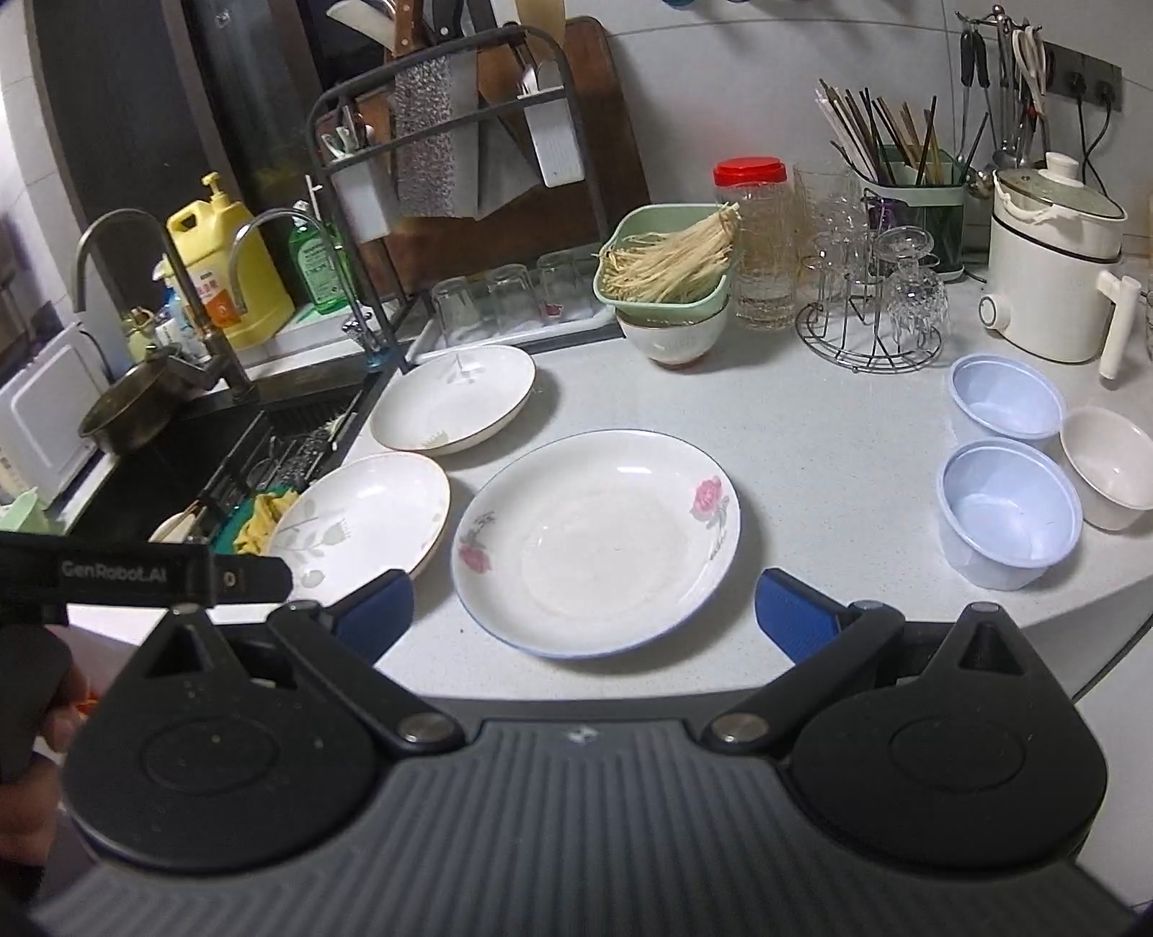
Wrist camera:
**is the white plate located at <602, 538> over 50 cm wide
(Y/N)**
N.

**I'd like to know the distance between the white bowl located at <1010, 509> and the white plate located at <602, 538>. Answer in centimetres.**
31.9

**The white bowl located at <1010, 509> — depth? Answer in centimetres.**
30.7

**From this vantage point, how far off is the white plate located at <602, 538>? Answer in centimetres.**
38.3

